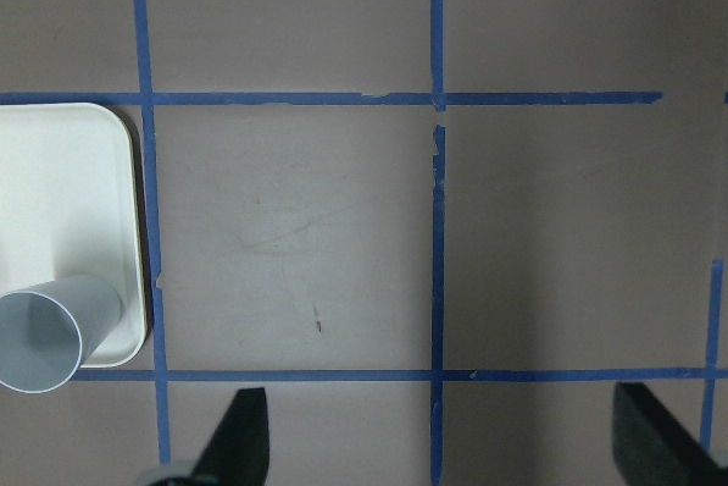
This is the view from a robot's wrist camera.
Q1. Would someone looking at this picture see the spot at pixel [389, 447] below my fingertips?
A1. Yes.

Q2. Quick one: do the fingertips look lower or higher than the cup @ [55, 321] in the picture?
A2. Lower.

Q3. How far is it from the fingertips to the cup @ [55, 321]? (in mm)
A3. 428 mm.

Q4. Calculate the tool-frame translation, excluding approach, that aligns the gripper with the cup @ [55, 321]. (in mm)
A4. 295 mm left, then 82 mm down.

